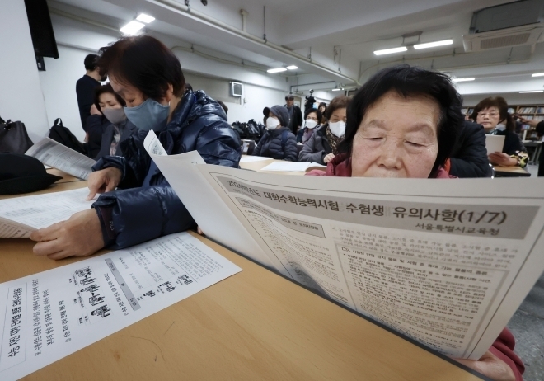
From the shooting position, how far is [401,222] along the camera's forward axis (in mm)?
216

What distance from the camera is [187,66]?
5.91 meters

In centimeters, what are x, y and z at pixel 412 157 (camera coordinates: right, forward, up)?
(30, 51, 7)

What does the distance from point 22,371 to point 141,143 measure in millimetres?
889

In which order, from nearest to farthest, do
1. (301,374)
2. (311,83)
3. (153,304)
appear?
(301,374) < (153,304) < (311,83)

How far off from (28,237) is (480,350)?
797mm

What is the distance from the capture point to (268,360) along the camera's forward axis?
265 millimetres

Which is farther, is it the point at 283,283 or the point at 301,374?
the point at 283,283

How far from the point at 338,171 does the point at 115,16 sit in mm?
5846

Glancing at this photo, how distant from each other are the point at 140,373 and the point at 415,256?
0.30 meters

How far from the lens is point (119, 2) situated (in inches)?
111

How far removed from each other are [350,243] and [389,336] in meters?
0.14

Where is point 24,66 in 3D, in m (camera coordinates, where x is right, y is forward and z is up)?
(-2.23, 2.16, 1.12)

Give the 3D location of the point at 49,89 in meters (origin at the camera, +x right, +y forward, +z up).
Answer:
(-3.93, 4.23, 1.78)

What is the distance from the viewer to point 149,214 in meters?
0.52

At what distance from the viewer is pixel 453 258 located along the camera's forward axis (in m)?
0.21

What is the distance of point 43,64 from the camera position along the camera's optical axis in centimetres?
295

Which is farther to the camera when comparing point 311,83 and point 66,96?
point 311,83

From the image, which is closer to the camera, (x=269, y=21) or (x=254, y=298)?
(x=254, y=298)

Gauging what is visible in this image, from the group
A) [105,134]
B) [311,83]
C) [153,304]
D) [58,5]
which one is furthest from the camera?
[311,83]

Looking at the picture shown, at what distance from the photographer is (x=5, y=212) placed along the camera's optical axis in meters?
0.62

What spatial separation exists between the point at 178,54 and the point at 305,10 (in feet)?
10.5

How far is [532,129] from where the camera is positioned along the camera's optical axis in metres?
7.84
